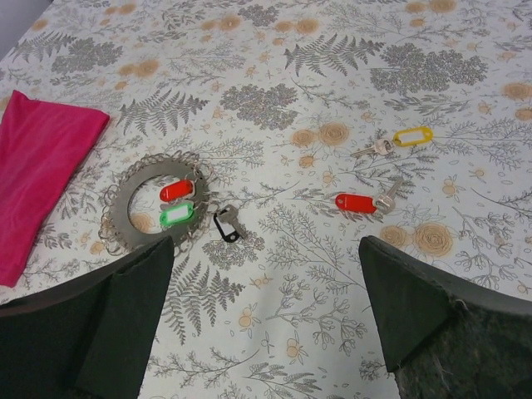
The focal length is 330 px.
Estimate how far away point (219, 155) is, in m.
0.456
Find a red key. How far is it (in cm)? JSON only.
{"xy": [352, 203], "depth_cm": 37.9}
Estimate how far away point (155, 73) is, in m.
0.566
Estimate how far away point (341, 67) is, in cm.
49.1
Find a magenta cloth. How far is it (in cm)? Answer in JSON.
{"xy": [46, 137], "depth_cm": 51.3}
